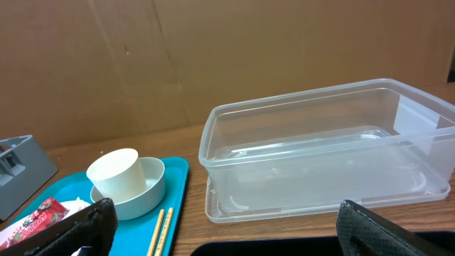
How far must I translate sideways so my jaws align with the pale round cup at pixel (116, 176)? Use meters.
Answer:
left by 0.153
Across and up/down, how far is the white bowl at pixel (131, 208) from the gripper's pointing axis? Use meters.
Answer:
left by 0.138; down by 0.177
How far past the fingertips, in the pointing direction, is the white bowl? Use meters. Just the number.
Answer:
0.183
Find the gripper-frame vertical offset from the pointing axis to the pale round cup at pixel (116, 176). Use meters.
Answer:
down by 0.124
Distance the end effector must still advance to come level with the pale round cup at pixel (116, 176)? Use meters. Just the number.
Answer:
0.188
